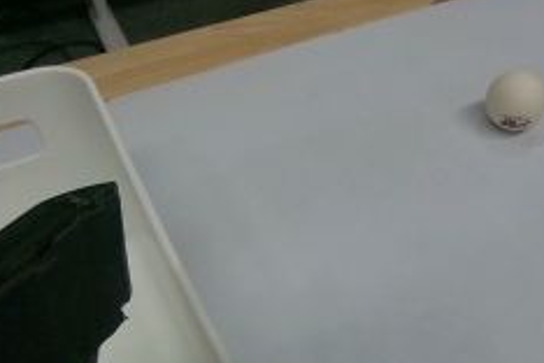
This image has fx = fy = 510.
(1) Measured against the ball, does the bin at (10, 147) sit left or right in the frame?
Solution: Left
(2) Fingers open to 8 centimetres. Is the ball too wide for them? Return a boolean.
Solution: False
